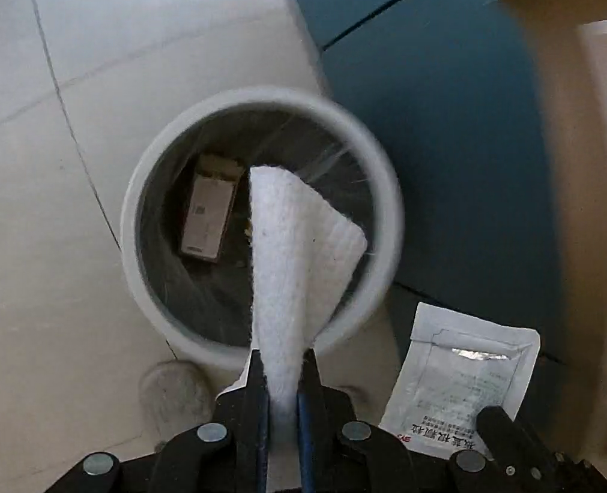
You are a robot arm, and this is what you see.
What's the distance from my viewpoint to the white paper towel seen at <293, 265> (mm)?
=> 120
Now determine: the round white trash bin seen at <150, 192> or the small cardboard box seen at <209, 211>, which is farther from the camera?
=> small cardboard box
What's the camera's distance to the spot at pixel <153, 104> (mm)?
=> 459
